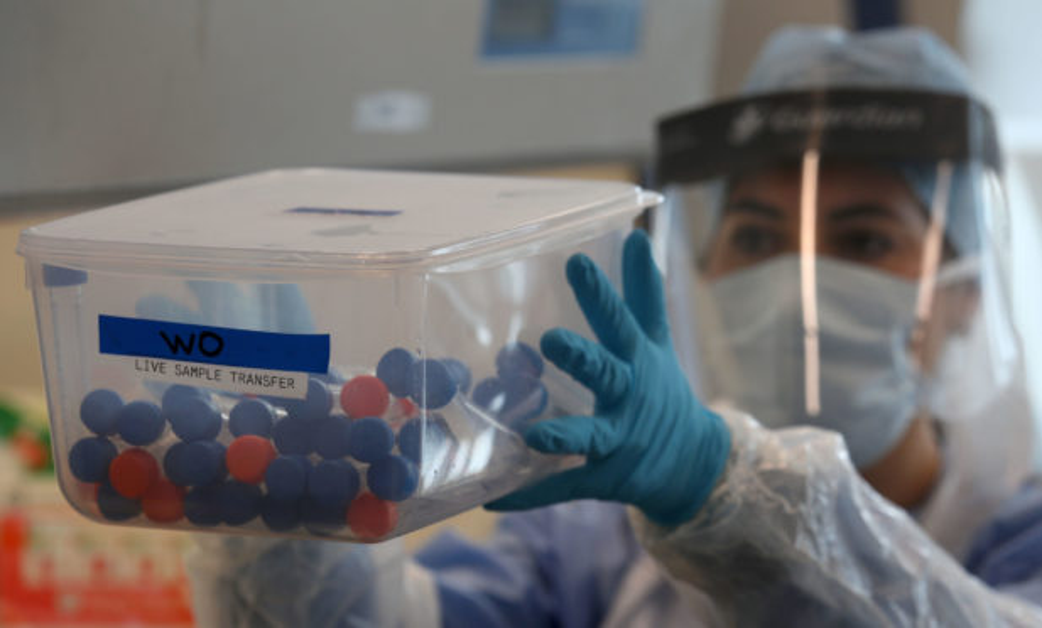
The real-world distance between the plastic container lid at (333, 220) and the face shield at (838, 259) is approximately 19.1 in.
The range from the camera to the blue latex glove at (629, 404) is 31.7 in.
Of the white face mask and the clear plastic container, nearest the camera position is the clear plastic container.
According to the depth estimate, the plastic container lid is 29.6 in from the camera.
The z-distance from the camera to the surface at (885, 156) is 44.7 in.
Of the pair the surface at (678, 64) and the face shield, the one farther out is the surface at (678, 64).
